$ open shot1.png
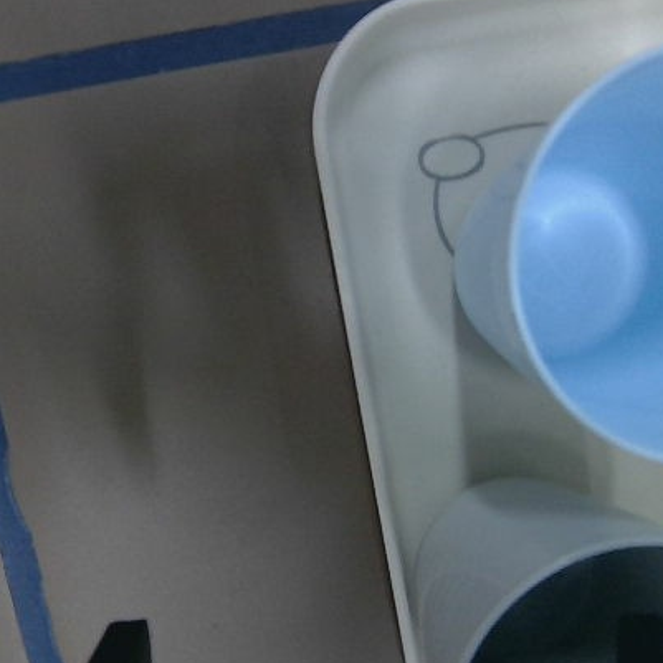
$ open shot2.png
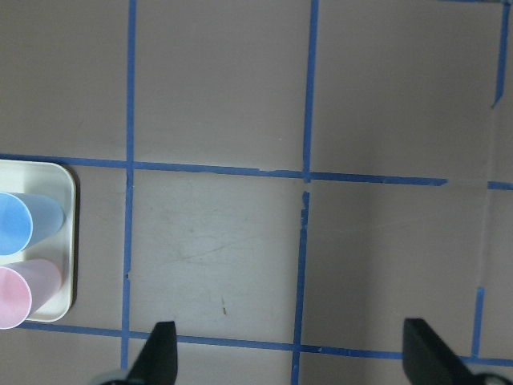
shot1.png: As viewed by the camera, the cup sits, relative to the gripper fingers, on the right.
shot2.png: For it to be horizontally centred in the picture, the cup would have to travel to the right.
